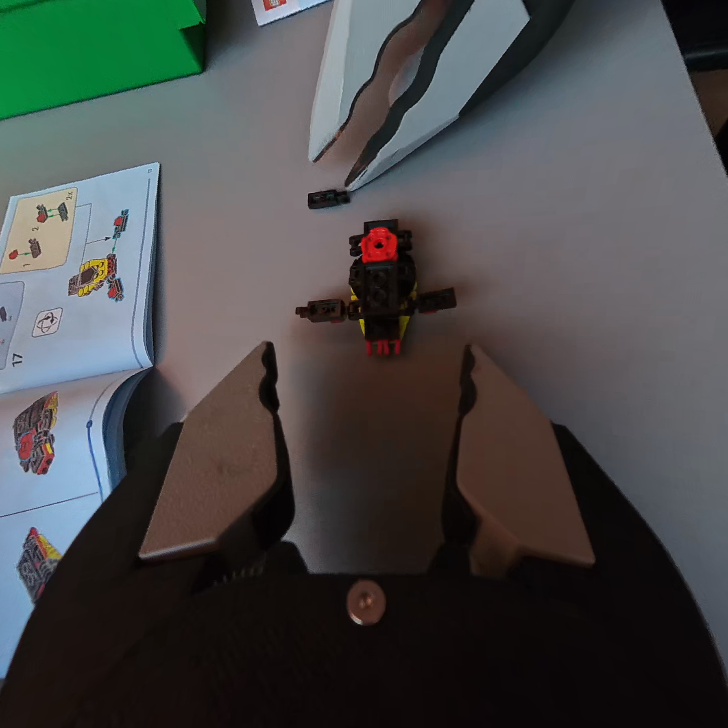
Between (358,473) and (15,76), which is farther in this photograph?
(15,76)

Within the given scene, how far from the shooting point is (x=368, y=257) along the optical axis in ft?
0.481

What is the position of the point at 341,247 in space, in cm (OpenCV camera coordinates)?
(-1.2, -6.2, 17.7)

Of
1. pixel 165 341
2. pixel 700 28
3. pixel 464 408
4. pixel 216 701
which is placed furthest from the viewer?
pixel 700 28

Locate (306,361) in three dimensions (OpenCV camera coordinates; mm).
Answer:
(-28, -1, 163)

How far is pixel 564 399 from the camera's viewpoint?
0.460ft

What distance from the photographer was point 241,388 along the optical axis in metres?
0.102

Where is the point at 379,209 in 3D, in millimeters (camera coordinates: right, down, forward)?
(9, -84, 179)

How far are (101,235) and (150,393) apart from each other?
0.351 feet

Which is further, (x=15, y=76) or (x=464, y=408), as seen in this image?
(x=15, y=76)

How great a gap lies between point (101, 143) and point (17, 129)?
75mm

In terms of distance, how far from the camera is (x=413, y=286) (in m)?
0.151

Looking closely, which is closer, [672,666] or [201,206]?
[672,666]

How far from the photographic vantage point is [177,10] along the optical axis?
192mm

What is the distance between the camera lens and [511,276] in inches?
6.25

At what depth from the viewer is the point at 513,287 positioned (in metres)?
0.157

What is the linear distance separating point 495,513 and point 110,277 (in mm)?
224

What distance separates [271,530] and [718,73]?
1631 millimetres

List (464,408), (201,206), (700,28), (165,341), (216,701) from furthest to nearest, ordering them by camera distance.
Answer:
(700,28)
(201,206)
(165,341)
(464,408)
(216,701)

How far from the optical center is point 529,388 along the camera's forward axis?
0.472 ft

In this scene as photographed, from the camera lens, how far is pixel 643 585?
5.3 cm

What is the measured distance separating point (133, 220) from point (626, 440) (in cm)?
28.0

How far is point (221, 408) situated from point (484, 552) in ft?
0.250
